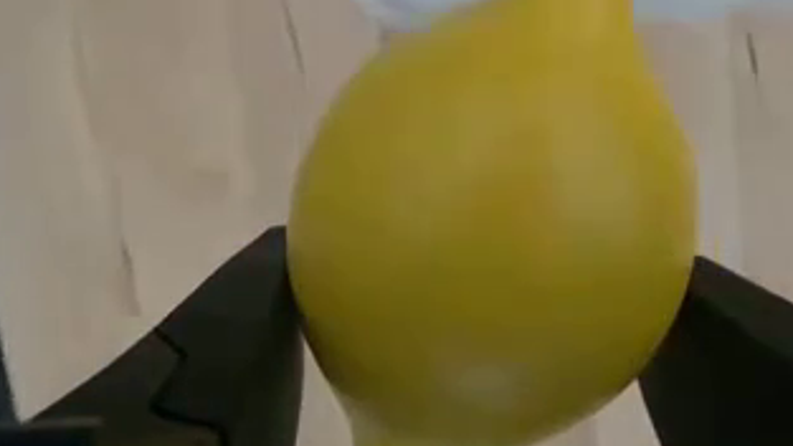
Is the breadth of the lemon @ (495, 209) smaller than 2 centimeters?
no
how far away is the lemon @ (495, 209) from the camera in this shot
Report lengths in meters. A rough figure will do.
about 0.08 meters
